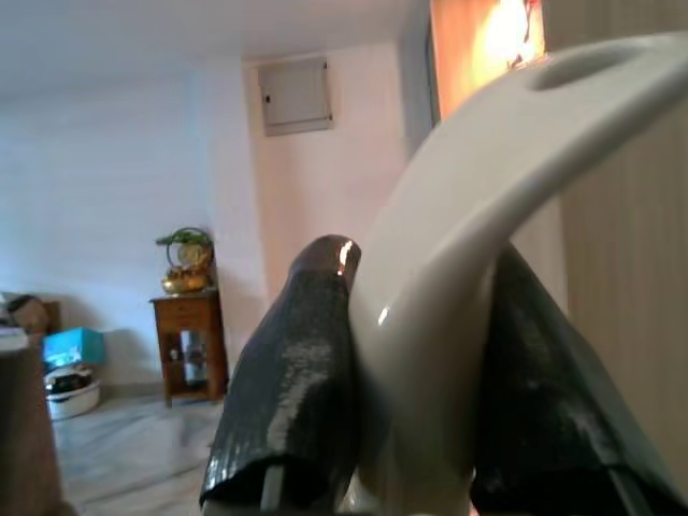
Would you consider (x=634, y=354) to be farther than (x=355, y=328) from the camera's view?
Yes

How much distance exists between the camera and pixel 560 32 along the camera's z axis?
96.2cm

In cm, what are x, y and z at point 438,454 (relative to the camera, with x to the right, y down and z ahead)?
(1.4, 3.0, 6.3)

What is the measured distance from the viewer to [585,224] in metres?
0.76

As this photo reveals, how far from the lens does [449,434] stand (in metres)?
0.06

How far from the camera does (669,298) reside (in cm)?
74.9

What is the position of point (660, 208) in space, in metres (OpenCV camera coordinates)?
(0.541, -0.073, 0.744)

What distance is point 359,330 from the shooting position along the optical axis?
0.217 ft

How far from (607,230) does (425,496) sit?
0.82 m

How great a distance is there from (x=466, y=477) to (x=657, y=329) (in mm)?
873

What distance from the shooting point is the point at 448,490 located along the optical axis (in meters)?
0.07

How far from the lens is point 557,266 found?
80.8cm

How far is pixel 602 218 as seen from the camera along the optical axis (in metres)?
0.76

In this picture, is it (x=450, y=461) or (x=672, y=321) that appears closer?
(x=450, y=461)

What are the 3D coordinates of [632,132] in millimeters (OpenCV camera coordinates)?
(59, -24, 89)

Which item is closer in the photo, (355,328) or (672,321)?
(355,328)

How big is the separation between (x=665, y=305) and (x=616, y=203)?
0.643 feet

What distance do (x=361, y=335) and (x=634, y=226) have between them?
0.85 metres

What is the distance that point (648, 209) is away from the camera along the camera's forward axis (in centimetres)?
74.7

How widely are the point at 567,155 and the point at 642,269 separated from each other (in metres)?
0.82

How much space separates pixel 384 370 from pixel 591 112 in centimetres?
6.5
